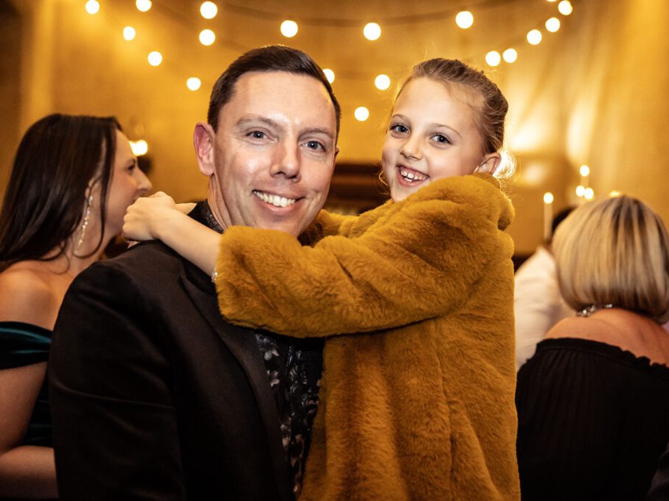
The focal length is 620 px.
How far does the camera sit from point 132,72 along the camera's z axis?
774 centimetres

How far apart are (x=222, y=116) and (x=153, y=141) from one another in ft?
23.9

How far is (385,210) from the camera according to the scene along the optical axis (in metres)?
1.64

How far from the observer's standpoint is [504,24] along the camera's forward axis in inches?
331

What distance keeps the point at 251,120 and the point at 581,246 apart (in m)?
1.45

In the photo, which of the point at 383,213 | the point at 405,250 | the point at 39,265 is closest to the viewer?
the point at 405,250

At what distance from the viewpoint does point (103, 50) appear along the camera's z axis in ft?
23.5

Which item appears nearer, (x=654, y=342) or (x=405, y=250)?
(x=405, y=250)

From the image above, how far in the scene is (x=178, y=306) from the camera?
1145 millimetres

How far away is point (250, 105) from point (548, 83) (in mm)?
8200

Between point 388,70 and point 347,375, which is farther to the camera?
point 388,70

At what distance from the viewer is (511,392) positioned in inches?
57.0

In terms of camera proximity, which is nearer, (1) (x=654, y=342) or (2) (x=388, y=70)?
(1) (x=654, y=342)

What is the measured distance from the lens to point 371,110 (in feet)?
27.9

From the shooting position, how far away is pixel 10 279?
1834 millimetres

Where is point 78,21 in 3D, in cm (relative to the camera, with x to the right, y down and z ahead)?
(-275, -247, 673)

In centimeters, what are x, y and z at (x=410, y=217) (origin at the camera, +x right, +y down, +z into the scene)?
(17, -7, 139)

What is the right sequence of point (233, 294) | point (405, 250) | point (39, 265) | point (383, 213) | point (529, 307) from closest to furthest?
point (233, 294) < point (405, 250) < point (383, 213) < point (39, 265) < point (529, 307)

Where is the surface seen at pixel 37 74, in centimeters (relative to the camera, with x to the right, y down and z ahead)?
(-293, -174, 617)

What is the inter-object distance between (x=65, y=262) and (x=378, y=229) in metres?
1.18

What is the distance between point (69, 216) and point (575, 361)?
174cm

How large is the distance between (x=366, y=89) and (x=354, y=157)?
0.95 metres

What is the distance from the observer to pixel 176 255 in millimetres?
1264
